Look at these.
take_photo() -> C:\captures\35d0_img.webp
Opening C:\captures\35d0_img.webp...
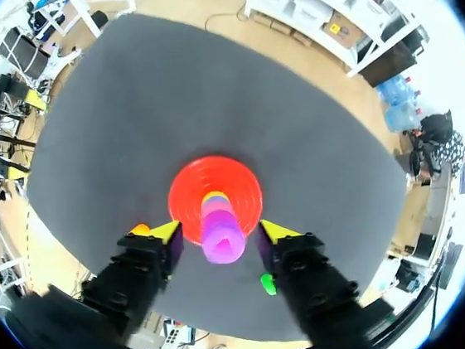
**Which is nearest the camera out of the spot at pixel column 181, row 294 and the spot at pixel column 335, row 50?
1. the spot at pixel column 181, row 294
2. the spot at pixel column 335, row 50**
1. the spot at pixel column 181, row 294

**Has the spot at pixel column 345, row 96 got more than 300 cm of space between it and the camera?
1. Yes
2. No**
2. No

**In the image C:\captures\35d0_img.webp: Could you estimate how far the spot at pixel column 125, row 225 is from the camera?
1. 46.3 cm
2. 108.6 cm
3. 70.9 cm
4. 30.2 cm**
4. 30.2 cm

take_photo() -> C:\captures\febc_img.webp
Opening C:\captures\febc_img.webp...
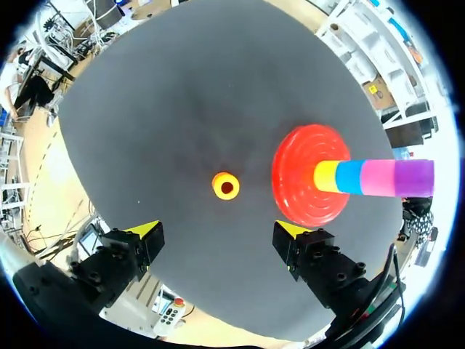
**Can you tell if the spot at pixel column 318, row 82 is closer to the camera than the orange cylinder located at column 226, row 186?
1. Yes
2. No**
2. No

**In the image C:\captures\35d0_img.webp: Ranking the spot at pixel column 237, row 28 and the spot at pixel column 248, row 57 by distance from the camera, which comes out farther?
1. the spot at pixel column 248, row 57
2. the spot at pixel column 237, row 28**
2. the spot at pixel column 237, row 28

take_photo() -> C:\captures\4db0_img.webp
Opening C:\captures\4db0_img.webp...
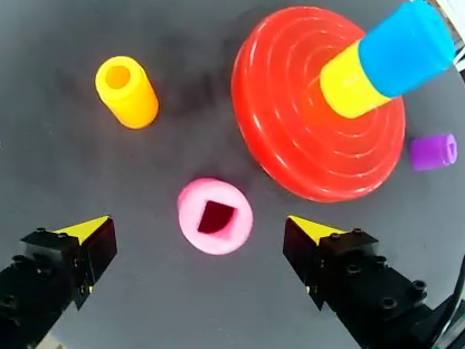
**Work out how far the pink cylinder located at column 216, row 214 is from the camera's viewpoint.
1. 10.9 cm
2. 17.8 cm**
1. 10.9 cm

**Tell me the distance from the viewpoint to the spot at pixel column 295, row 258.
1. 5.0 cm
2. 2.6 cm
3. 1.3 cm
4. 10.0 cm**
4. 10.0 cm

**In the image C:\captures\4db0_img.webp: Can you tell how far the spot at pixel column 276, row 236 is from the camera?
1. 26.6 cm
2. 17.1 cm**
2. 17.1 cm

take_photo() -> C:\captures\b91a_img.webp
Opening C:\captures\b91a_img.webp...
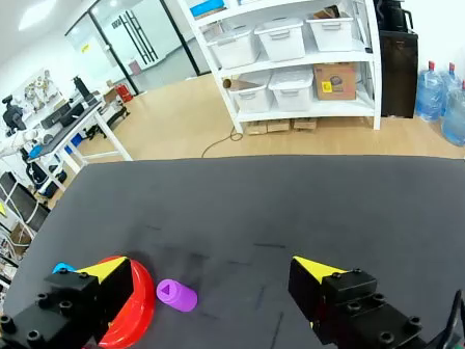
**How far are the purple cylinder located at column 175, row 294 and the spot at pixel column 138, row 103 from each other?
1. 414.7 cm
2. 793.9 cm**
1. 414.7 cm

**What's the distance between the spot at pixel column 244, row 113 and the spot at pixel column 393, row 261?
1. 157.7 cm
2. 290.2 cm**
1. 157.7 cm

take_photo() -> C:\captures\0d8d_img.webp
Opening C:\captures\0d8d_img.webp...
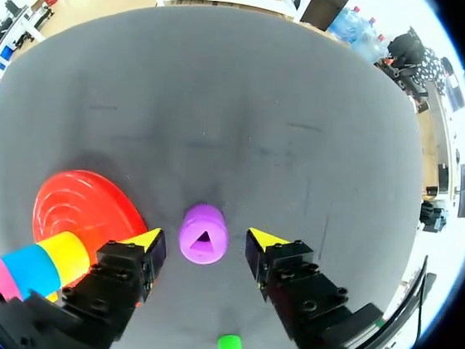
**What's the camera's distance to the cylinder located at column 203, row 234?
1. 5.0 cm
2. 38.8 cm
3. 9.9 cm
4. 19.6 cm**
3. 9.9 cm

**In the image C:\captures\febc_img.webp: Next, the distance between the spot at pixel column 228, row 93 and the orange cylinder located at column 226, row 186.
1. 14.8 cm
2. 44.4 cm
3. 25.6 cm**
1. 14.8 cm

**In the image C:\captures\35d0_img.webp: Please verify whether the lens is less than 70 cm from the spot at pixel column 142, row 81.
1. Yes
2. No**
1. Yes

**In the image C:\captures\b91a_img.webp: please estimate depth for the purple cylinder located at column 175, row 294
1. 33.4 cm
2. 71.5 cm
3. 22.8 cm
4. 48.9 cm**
3. 22.8 cm

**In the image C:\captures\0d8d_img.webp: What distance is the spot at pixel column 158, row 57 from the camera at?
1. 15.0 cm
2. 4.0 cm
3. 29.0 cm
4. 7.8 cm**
1. 15.0 cm

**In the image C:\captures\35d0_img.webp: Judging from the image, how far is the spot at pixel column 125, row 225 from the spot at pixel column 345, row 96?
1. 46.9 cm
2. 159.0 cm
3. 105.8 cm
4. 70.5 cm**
2. 159.0 cm

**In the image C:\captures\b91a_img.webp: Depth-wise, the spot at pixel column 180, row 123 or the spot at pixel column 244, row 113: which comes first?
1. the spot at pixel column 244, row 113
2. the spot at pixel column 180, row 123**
1. the spot at pixel column 244, row 113

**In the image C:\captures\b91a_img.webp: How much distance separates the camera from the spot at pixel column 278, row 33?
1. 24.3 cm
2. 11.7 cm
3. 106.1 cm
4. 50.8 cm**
3. 106.1 cm

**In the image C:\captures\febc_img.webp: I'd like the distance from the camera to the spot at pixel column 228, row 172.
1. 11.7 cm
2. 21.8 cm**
2. 21.8 cm

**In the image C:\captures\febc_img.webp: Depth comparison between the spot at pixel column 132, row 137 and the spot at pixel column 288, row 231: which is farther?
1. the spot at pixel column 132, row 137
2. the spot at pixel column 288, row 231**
1. the spot at pixel column 132, row 137

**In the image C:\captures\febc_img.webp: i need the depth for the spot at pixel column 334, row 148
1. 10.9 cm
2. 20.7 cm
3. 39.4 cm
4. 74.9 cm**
2. 20.7 cm

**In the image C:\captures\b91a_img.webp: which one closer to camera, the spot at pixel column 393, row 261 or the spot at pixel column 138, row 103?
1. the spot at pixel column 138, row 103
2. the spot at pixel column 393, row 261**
2. the spot at pixel column 393, row 261

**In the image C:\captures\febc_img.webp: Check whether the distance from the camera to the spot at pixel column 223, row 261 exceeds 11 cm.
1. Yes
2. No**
1. Yes

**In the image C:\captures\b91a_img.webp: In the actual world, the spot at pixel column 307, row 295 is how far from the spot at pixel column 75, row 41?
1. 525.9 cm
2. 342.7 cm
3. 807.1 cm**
1. 525.9 cm

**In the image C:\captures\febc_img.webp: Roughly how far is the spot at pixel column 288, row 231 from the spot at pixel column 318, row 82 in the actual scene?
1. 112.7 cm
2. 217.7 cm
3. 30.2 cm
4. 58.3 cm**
3. 30.2 cm

